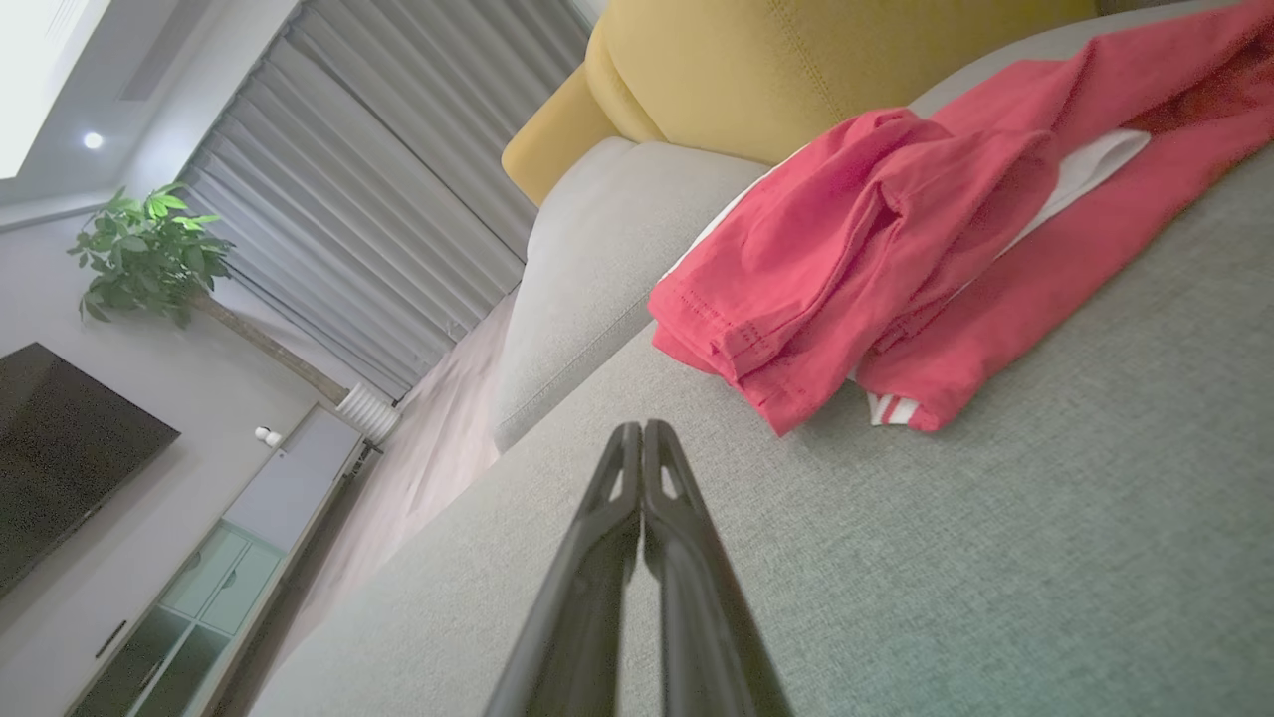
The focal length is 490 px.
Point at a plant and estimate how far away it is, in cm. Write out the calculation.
Pixel: (150, 253)
Edge pixels: (98, 319), (189, 211)
Apparent span = √((189 - 98)² + (319 - 211)²) = 141 px
Real span ≈ 81.3 cm
Depth = focal length · real span / apparent span = 490 · 81.3 / 141 = 282.5 cm
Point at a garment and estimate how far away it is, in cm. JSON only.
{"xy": [896, 250], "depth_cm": 17.2}
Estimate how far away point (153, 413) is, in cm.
249.8
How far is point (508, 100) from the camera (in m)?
3.30
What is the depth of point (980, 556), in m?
0.15
